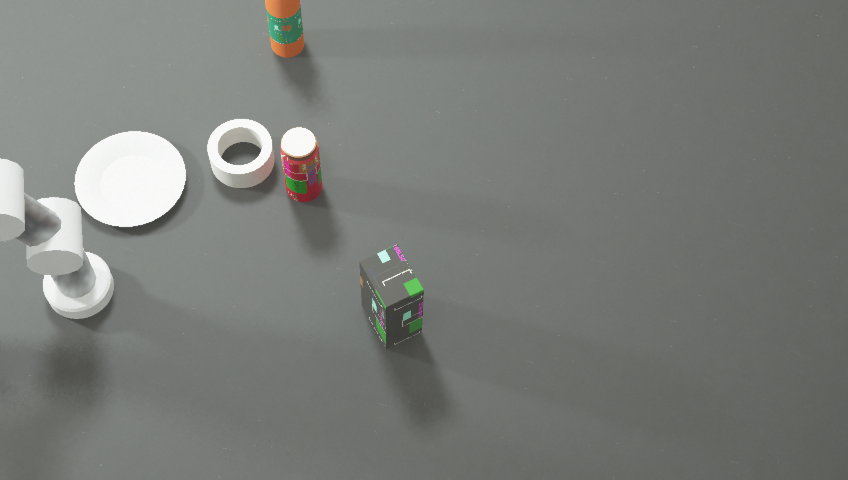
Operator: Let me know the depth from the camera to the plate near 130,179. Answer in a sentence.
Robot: The camera is separated from the plate near 130,179 by 2.19 meters.
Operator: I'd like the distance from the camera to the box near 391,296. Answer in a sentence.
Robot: The box near 391,296 appears at a camera distance of 1.92 meters.
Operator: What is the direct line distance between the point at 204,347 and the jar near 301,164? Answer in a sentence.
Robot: The estimated distance from the jar near 301,164 to the point at 204,347 is 0.33 meters.
